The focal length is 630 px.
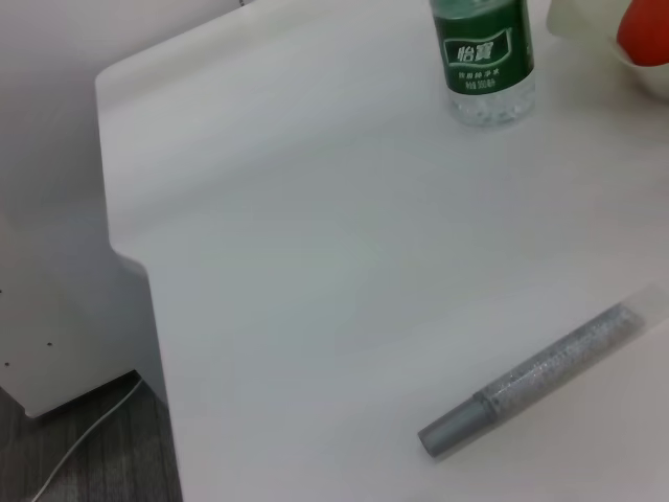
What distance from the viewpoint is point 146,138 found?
599 millimetres

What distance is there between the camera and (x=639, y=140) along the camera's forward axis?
38.3cm

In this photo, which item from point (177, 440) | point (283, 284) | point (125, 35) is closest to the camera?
point (177, 440)

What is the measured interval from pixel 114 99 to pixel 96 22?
0.128m

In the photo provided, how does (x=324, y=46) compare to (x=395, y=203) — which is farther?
(x=324, y=46)

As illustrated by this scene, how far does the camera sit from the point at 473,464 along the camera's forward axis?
0.865 ft

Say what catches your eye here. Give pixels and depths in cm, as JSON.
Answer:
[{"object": "bottle", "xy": [483, 58], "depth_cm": 41.2}]

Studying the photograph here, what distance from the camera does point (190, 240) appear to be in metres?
0.449

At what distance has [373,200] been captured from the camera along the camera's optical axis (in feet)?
1.375

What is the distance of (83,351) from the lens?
122.6 cm

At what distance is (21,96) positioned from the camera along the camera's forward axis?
0.770 m

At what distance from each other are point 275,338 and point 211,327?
0.046m

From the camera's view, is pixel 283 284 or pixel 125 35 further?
pixel 125 35

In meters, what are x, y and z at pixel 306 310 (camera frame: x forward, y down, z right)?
(0.361, 0.033, -0.020)

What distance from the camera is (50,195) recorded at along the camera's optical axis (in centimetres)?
85.5

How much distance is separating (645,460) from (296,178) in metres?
0.301

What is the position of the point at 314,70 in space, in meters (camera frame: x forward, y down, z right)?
(0.600, -0.172, -0.026)

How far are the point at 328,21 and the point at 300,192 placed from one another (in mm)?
306
